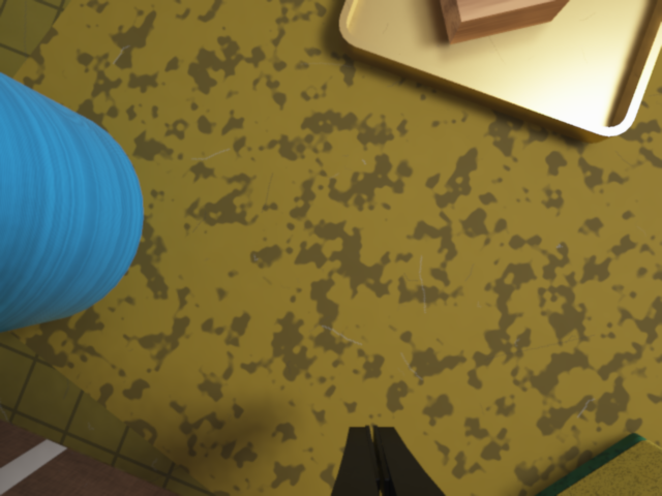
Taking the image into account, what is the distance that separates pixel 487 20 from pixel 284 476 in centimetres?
19.3

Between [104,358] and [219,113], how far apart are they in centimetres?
11.1

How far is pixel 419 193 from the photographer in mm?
188

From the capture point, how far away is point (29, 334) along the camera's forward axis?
0.192m

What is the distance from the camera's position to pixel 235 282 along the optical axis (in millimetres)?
190

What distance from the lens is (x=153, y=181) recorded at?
0.627 feet

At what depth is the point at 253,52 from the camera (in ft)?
0.626

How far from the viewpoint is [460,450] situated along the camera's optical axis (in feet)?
0.611

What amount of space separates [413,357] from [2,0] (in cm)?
22.6

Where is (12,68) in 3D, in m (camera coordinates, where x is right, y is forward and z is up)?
(-0.133, 0.194, 0.075)

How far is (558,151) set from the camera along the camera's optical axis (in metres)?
0.187

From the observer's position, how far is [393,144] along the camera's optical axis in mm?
189

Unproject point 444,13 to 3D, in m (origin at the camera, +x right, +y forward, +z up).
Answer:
(0.045, 0.184, 0.093)

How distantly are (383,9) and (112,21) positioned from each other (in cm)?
11.2
